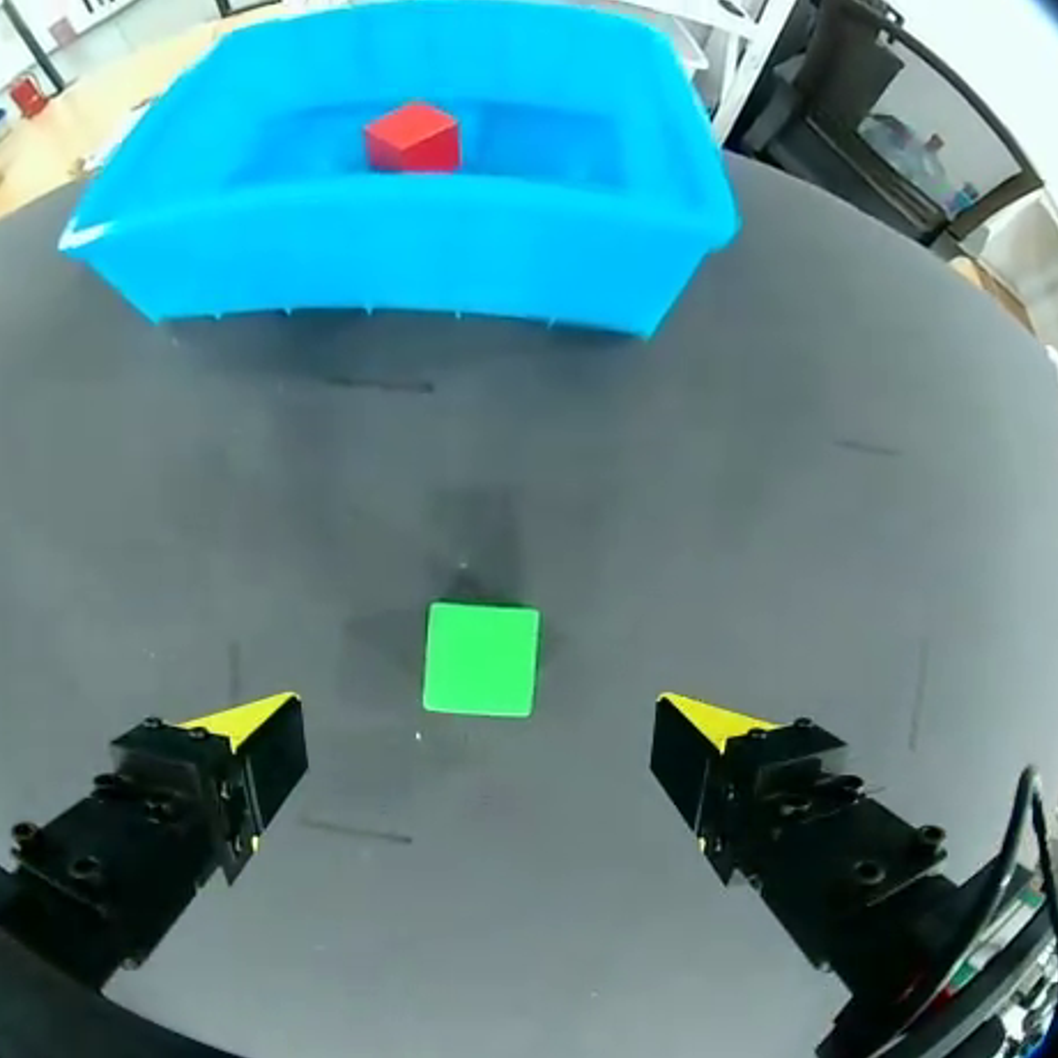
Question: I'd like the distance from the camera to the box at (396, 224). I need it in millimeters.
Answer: Estimated at 115 mm.

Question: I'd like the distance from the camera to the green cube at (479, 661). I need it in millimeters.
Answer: Estimated at 122 mm.

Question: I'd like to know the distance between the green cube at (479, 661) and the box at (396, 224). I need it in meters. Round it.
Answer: That's roughly 0.12 m.

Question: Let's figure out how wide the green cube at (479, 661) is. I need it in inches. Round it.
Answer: Somewhere near 1 in.

